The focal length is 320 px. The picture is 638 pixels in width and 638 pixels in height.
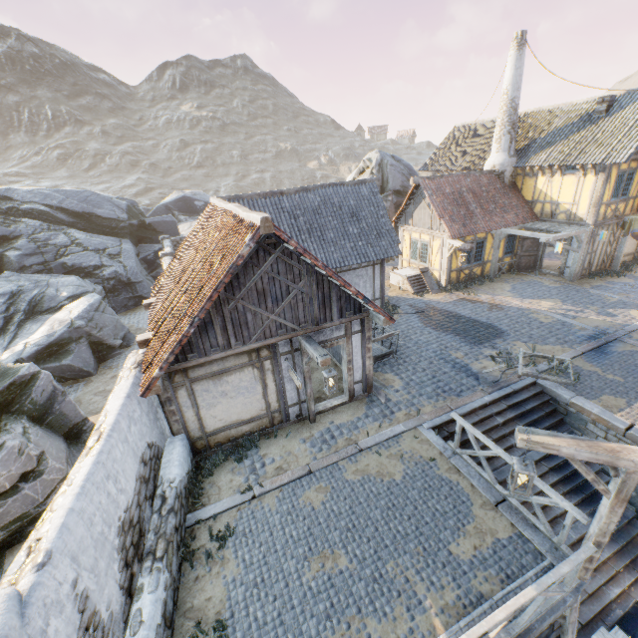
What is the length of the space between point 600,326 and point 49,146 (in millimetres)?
88978

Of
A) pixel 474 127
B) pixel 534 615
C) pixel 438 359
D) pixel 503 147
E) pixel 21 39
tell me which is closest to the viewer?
pixel 534 615

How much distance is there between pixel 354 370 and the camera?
978 centimetres

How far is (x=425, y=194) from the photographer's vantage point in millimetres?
17391

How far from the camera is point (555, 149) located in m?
17.1

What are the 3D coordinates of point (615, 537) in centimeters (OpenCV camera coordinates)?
(777, 573, 836)

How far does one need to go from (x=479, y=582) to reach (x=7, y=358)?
51.3 ft

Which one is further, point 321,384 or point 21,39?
point 21,39

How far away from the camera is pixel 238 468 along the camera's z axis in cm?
826

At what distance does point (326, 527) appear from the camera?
6.71 m

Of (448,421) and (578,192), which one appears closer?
(448,421)

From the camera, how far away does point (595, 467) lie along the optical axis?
9.23 meters

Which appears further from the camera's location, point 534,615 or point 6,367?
point 6,367

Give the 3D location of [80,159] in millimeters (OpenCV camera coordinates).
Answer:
(-44111, -29377, 58938)

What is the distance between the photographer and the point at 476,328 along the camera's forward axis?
13.7 meters

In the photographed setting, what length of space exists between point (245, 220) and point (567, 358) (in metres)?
11.5

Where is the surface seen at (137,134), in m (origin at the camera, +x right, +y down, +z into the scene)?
(-41.92, -42.61, 73.50)

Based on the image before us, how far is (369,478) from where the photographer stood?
766cm

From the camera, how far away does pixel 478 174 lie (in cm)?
1847

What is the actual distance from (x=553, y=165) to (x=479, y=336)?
10926mm

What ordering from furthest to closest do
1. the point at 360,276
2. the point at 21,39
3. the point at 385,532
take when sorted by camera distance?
the point at 21,39 → the point at 360,276 → the point at 385,532

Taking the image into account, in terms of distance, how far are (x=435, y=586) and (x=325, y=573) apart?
6.43 ft

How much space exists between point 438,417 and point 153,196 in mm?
53054
